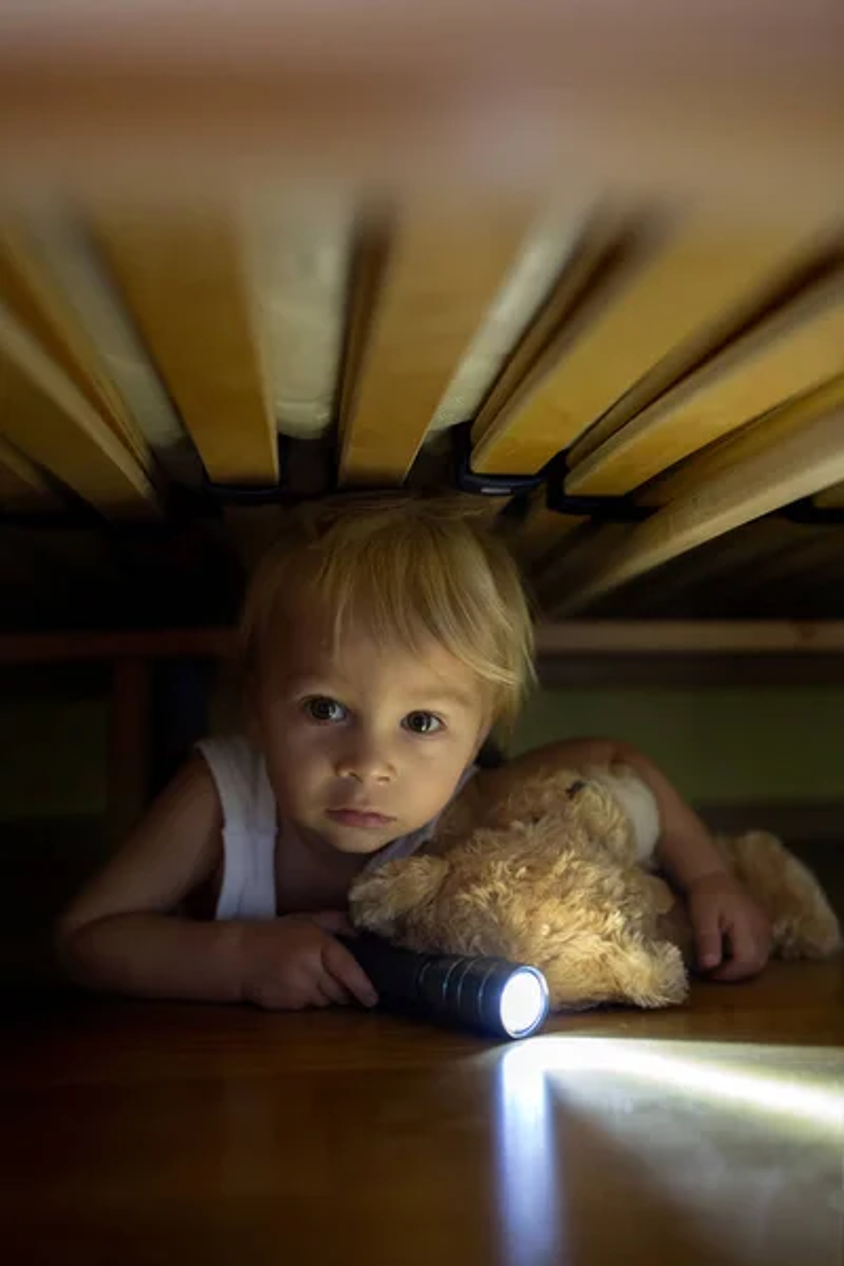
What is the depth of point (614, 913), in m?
0.91
